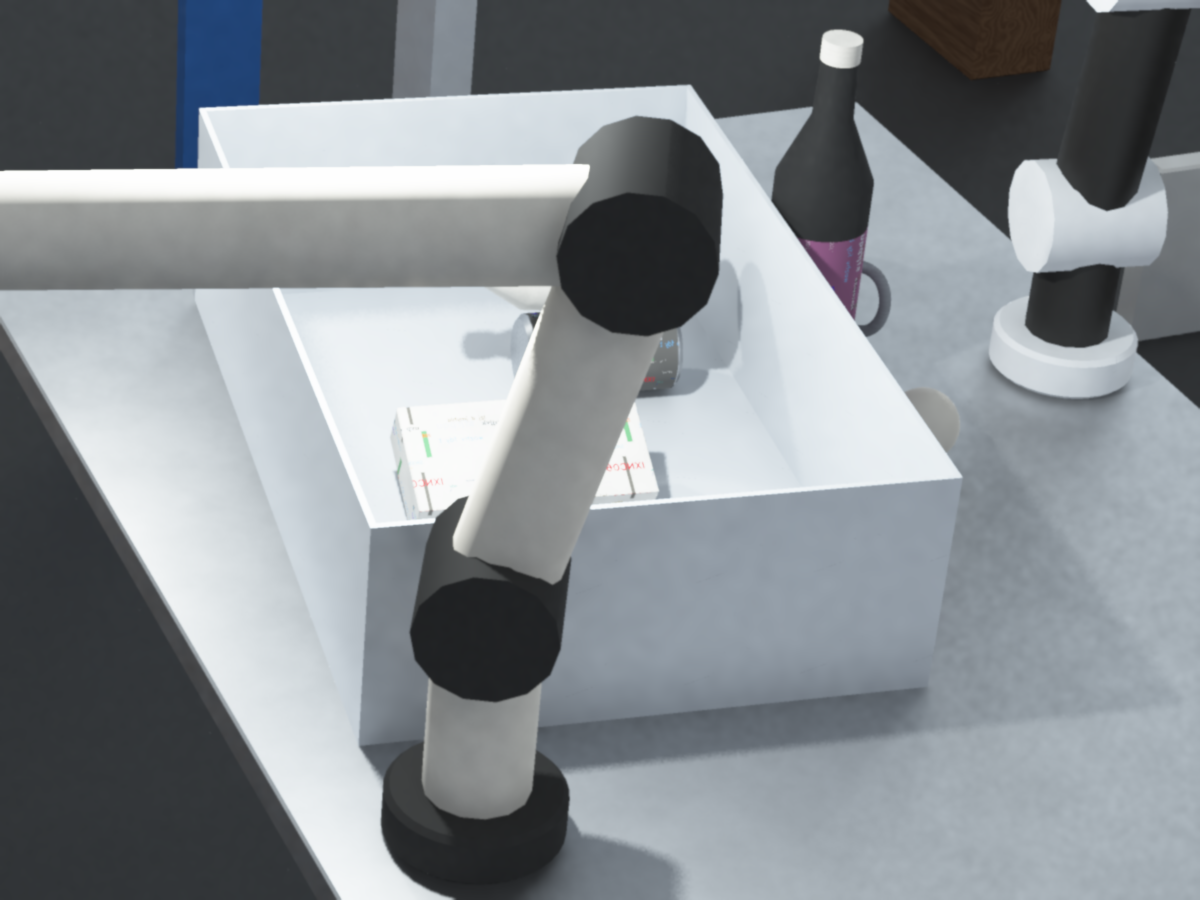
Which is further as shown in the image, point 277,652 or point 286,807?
point 277,652

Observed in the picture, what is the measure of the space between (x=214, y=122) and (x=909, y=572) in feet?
2.295

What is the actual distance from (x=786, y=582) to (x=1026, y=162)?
1.808ft

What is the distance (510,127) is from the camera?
261.9 cm

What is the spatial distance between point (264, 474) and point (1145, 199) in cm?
72.0

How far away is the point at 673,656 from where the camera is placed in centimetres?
217.7

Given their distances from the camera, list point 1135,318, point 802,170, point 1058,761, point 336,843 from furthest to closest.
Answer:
point 1135,318 > point 802,170 > point 1058,761 > point 336,843

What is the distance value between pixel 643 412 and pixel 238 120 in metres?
0.388

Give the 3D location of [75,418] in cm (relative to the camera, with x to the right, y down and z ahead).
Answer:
(-39.3, -2.4, 245.8)

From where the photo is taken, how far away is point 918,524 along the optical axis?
7.138 ft

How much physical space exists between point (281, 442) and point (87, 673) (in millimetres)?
1500

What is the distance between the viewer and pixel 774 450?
2.498m

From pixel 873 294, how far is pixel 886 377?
18.39 inches

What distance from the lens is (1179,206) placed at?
14.862 ft

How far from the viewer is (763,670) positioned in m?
2.205

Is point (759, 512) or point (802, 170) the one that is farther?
point (802, 170)

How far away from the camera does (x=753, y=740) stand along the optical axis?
7.164 feet

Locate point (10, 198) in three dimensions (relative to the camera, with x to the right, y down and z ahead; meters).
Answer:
(-0.334, -0.142, 1.859)

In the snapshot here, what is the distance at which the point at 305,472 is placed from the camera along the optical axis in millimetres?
2242

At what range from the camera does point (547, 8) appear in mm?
5446

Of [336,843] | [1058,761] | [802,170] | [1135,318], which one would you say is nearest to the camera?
[336,843]

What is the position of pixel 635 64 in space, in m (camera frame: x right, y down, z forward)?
(0.057, -0.621, 5.287)

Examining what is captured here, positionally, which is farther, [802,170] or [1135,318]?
[1135,318]
